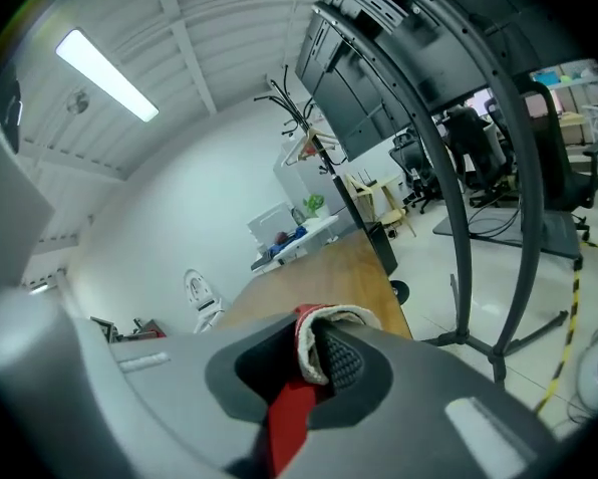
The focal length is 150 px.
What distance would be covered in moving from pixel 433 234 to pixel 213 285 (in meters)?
2.743

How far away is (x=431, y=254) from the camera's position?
3.747ft

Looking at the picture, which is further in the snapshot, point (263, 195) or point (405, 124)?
point (263, 195)

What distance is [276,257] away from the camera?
863mm

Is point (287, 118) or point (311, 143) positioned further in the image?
point (287, 118)

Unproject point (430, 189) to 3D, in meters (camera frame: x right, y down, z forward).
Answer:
(1.783, -0.692, 1.597)

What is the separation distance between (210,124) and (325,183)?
1725 millimetres

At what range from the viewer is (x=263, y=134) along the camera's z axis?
1723 millimetres

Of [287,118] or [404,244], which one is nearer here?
[404,244]

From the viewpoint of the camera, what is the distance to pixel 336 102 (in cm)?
55.9

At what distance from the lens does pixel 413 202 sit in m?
2.009

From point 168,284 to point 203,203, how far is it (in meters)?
1.208

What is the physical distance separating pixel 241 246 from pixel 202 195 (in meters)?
0.801

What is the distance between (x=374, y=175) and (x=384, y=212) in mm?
550

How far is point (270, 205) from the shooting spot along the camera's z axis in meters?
1.863

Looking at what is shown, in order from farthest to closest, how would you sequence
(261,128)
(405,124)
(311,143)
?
(261,128) → (311,143) → (405,124)

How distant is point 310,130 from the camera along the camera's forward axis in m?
0.742

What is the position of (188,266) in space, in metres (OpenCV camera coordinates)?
(-1.432, 0.345, 1.717)

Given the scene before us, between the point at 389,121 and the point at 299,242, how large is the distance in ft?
2.314

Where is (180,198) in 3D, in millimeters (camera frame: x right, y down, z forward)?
(-1482, -510, 1603)

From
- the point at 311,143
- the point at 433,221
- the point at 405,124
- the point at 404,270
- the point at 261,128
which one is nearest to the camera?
the point at 405,124

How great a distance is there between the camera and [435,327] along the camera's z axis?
0.645m

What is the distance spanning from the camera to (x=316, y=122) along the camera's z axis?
1.648 m
